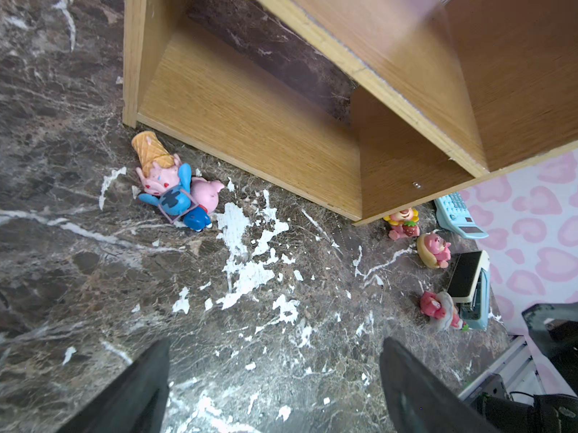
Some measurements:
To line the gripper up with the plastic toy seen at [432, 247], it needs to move two hundred seventy-six millimetres to the right.
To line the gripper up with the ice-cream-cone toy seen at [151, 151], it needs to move one hundred ten millimetres to the left.
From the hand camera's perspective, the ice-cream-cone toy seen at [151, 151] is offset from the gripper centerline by thirty-nine millimetres up.
